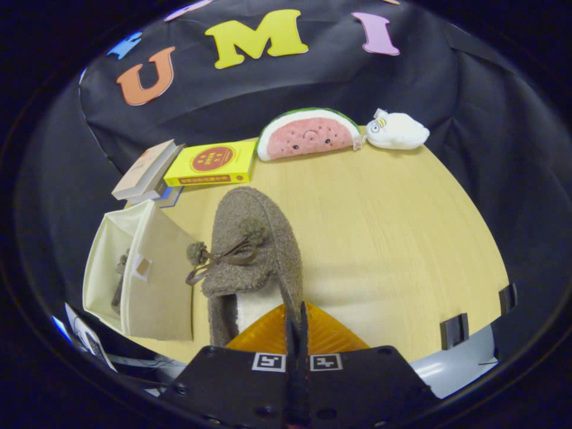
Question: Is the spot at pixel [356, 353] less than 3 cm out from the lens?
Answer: No

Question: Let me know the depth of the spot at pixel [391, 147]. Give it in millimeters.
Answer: The spot at pixel [391, 147] sits about 474 mm away.

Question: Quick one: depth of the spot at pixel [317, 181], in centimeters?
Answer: The depth is 47.1 cm.

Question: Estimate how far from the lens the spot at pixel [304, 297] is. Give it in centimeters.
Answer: Its depth is about 28.7 cm.

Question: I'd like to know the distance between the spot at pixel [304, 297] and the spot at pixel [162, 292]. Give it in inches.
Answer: About 9.6 in, straight-line.

